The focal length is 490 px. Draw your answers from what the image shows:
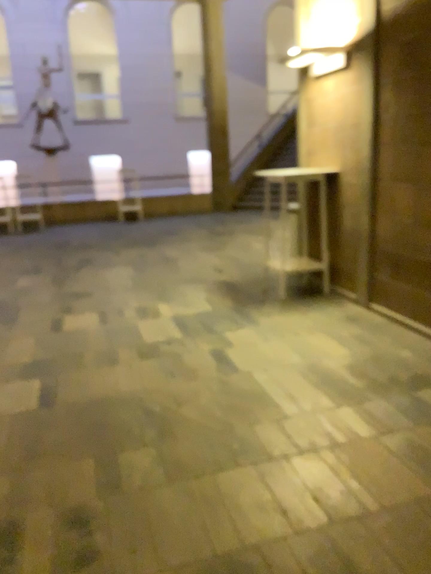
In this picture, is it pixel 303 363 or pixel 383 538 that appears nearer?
pixel 383 538

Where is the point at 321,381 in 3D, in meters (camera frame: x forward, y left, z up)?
(2.95, -0.64, -0.61)

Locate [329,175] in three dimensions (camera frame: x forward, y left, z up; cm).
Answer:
(455, -108, 99)

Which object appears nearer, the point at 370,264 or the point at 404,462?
the point at 404,462

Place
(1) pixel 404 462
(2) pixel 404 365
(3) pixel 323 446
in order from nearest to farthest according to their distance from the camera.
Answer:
(1) pixel 404 462 → (3) pixel 323 446 → (2) pixel 404 365

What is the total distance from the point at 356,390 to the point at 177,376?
43.3 inches

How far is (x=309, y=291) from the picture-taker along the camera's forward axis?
476 centimetres

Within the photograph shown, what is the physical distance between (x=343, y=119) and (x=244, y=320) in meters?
1.92

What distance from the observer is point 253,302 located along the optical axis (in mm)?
4574

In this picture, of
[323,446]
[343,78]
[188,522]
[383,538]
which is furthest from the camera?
[343,78]

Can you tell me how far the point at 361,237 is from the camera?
4.11 meters

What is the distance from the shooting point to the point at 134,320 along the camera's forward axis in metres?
4.25

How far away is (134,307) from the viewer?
4.62 metres

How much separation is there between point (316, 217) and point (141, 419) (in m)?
2.85

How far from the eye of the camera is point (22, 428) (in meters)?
2.60

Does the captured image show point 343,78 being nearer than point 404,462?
No

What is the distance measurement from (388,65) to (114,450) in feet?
10.4

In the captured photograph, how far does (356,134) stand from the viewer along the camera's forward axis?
4.01 m

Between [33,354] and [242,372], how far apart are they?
1.60 meters

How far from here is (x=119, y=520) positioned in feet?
6.22

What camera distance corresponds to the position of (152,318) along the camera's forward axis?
14.1ft

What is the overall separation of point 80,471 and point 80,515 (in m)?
0.29

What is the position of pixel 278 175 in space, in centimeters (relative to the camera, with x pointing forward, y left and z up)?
(446, -58, 97)
